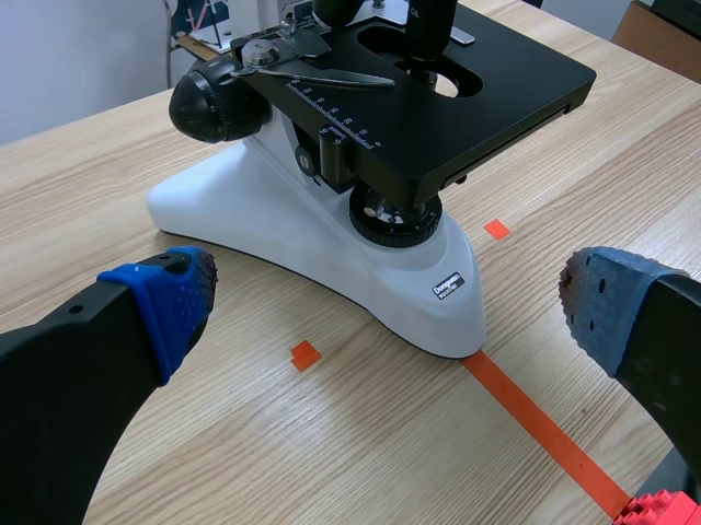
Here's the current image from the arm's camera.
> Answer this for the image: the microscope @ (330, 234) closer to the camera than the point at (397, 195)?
no
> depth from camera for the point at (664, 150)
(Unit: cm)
Close to 49.3 centimetres.
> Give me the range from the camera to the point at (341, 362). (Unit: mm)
That's 322 millimetres.
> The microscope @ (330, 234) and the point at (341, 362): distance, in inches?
Approximately 3.8 inches.
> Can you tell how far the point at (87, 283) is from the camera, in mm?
It's roughly 355 millimetres from the lens.
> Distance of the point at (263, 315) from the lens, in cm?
Depth: 34.3 centimetres.
